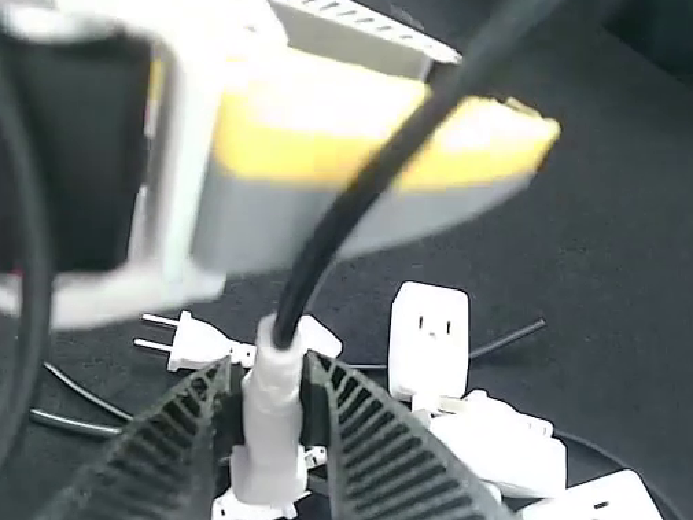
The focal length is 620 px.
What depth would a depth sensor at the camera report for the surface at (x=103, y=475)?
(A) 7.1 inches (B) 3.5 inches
B

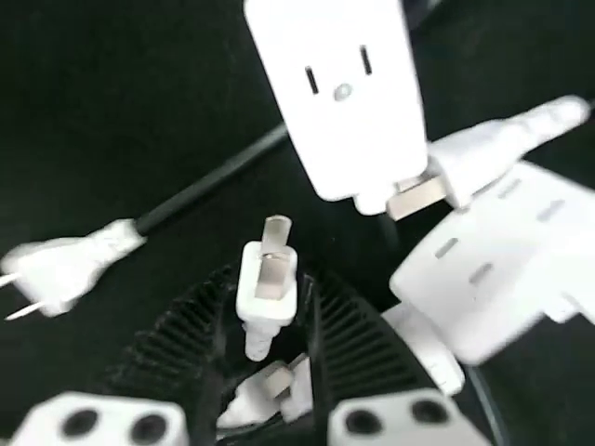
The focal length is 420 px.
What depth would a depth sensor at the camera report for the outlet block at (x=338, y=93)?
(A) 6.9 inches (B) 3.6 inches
B

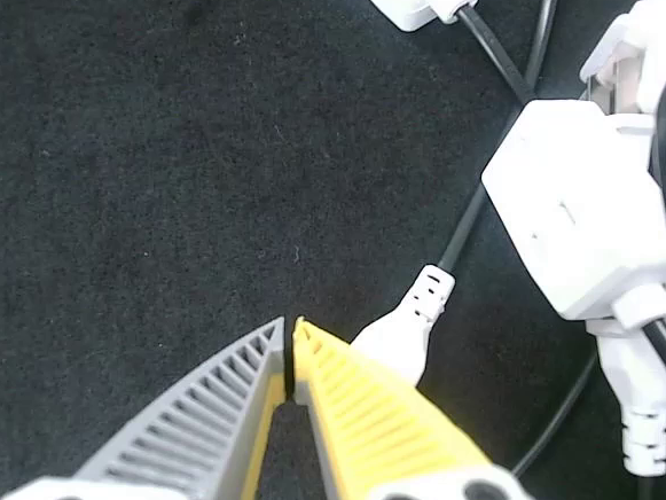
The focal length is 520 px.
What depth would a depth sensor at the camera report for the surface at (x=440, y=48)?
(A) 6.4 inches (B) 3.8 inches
A

